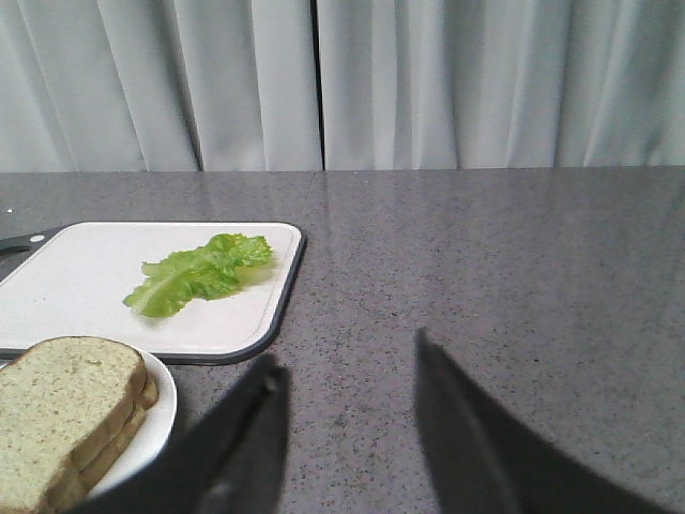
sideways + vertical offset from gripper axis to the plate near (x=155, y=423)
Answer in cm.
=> 13.4 left, 17.8 down
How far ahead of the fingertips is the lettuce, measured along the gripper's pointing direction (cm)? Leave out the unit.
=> 38.6
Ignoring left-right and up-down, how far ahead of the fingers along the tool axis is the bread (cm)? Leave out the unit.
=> 17.4
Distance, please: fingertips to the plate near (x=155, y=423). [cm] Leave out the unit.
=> 30.4
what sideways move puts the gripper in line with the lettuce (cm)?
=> 14.7 left
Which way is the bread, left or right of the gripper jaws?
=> left
